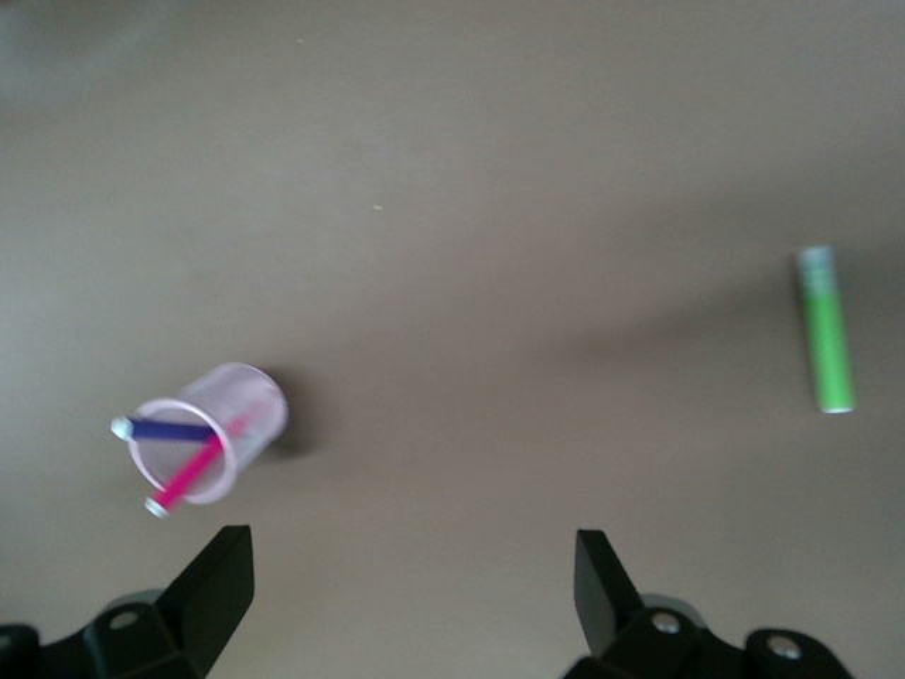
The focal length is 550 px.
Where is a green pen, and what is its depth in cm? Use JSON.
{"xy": [826, 350], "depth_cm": 41.2}
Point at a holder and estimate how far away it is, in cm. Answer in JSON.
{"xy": [235, 419], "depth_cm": 44.3}
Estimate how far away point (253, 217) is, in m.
0.467
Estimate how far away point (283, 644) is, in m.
0.610
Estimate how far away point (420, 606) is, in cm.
55.9
